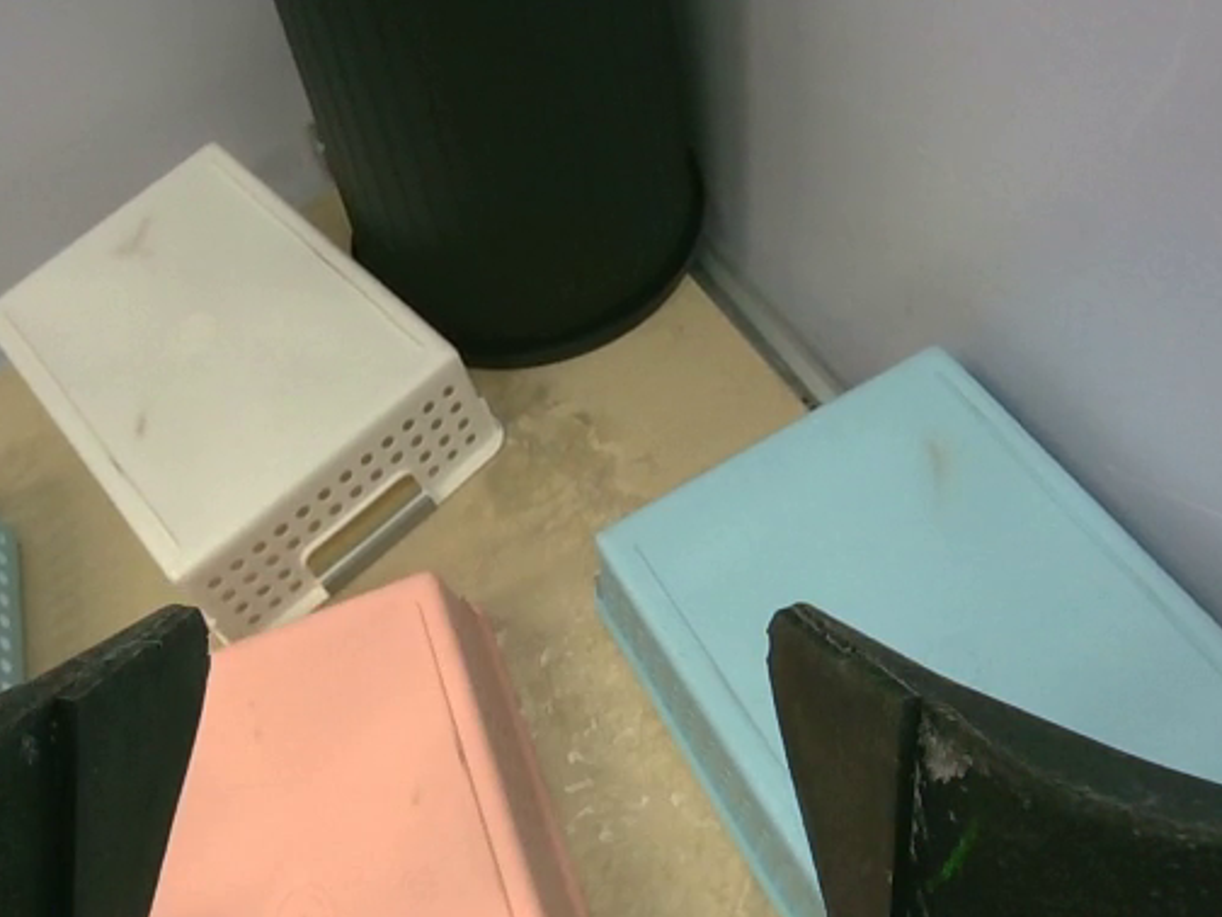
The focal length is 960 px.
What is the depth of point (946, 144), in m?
0.39
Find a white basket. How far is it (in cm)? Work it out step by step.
Position in the image: (226, 391)
Edges: (105, 492), (382, 286)
Size in pixels = √((382 - 105)² + (492 - 286)²) = 345 px
Physical size ≈ 18.8 cm
Depth = focal length × physical size / size in pixels = 960 × 18.8 / 345 = 52.3 cm
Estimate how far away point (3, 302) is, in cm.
59.2
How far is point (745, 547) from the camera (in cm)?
42.4
